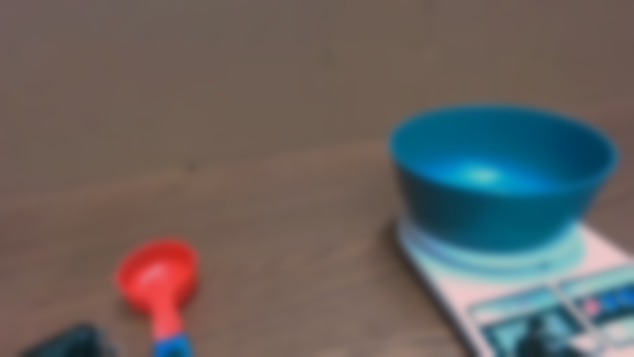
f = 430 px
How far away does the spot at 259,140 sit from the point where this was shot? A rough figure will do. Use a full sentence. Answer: In this image, the depth of the spot at 259,140 is roughly 613 mm.
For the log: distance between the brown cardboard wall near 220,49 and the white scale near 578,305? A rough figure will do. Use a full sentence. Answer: The brown cardboard wall near 220,49 and the white scale near 578,305 are 471 mm apart.
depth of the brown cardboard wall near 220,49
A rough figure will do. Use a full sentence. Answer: From the viewpoint of this photo, the brown cardboard wall near 220,49 is 552 mm away.
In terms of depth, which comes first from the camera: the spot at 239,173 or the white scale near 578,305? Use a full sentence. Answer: Between the spot at 239,173 and the white scale near 578,305, the one that comes first in depth is the white scale near 578,305.
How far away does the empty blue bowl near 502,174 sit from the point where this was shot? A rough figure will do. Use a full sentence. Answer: The distance from the camera to the empty blue bowl near 502,174 comes out to 411 mm.
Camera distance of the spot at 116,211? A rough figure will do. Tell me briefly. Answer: The spot at 116,211 is at a depth of 503 mm.
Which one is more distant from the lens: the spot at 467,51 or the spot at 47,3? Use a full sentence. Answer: Between the spot at 467,51 and the spot at 47,3, the one lying at greater depth is the spot at 467,51.
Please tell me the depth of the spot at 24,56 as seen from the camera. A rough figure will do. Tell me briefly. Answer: The depth at the spot at 24,56 is 507 mm.
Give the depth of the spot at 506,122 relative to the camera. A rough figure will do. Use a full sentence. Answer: From where the picture was taken, the spot at 506,122 is about 408 mm away.
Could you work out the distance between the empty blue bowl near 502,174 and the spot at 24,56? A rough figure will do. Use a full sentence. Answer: Going straight from the empty blue bowl near 502,174 to the spot at 24,56 covers 547 mm.
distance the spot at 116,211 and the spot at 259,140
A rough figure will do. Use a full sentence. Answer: A straight line from the spot at 116,211 to the spot at 259,140 would be 211 mm long.
